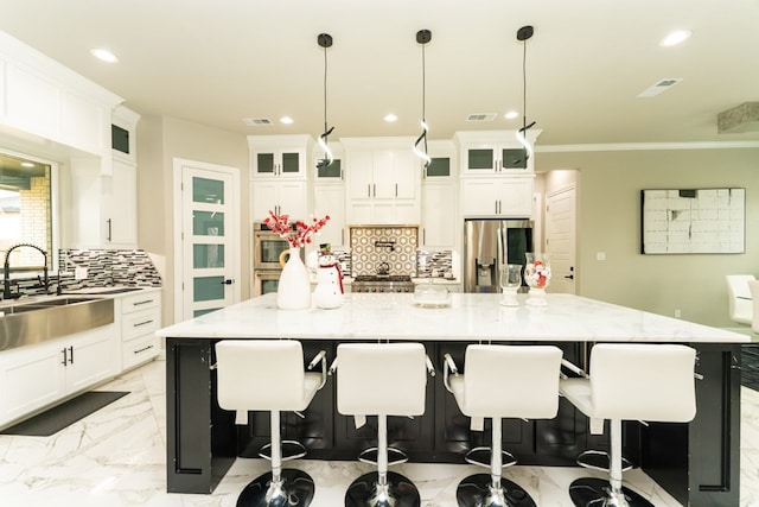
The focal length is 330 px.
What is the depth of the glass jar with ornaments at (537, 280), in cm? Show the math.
Endpoints: (539, 253), (535, 306)
Physical span ~ 37.3 cm
Span in the image = sqrt((539 - 535)**2 + (306 - 253)**2) = 53 px
Depth = focal length * physical span / span in the image = 330 * 37.3 / 53 = 232.2 cm
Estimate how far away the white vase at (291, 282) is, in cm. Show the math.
Endpoints: (294, 247), (293, 310)
Physical span ~ 40.7 cm
Span in the image = sqrt((294 - 293)**2 + (310 - 247)**2) = 63 px
Depth = focal length * physical span / span in the image = 330 * 40.7 / 63 = 213.2 cm
